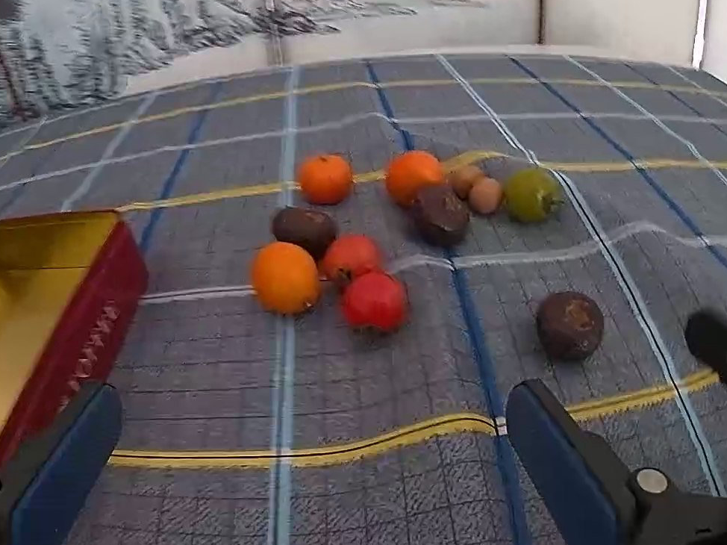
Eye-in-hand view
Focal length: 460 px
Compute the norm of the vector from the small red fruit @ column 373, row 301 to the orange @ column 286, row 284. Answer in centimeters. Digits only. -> 4.5
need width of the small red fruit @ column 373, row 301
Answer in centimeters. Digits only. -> 3.3
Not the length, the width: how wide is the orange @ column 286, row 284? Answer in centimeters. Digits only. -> 3.6
